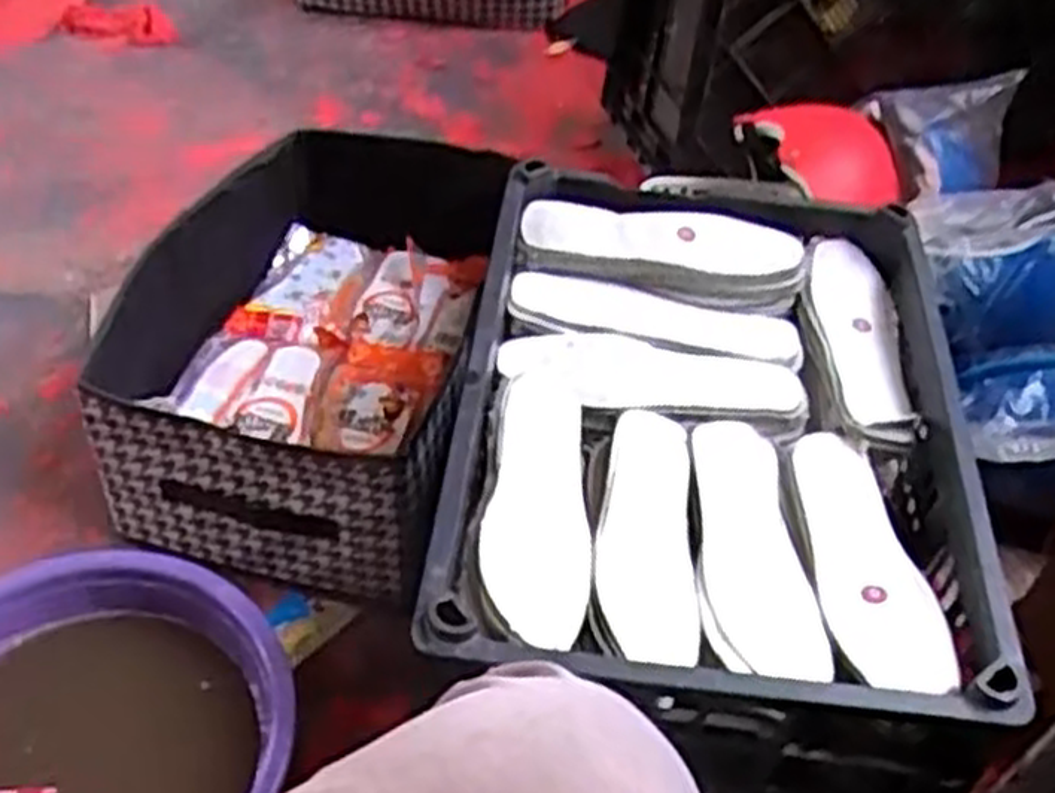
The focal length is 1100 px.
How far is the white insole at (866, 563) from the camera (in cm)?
72.7
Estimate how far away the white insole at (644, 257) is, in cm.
91.3
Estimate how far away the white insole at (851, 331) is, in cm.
86.2
